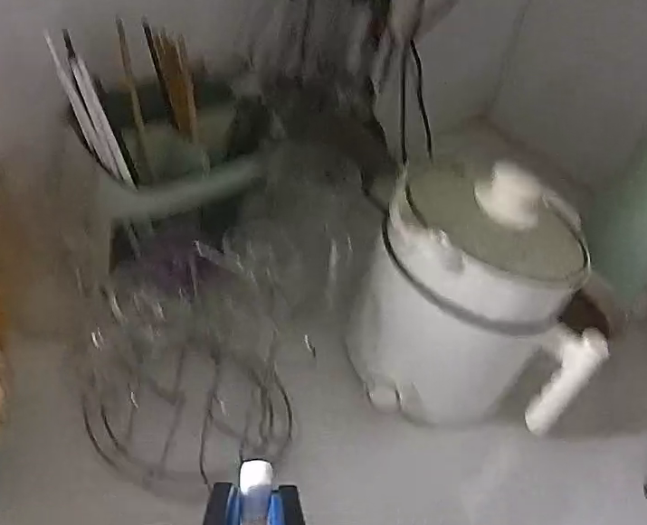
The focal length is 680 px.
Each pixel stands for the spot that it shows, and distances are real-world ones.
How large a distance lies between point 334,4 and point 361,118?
139mm

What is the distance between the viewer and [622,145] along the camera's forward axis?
101.5cm

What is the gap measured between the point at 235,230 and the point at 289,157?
10.5 cm

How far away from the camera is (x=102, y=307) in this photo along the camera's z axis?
0.464 m

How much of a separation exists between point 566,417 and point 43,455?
1.626 ft

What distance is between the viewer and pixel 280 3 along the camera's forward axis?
0.591 m

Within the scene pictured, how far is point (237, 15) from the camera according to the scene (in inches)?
24.53

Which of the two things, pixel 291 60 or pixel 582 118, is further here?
pixel 582 118

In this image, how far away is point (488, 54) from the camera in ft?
3.394

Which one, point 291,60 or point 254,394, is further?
point 291,60

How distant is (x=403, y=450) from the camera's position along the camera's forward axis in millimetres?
563

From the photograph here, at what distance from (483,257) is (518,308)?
0.050 m

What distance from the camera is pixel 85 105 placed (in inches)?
17.58

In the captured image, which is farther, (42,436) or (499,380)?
(499,380)

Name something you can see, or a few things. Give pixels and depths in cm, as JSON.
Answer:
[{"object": "white pot", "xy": [475, 301], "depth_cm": 50.3}]

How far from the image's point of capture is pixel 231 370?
1.882 ft

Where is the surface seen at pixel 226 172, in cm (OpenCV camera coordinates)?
(-8.1, -7.7, 56.9)

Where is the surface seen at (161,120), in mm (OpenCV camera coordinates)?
(-136, -124, 566)
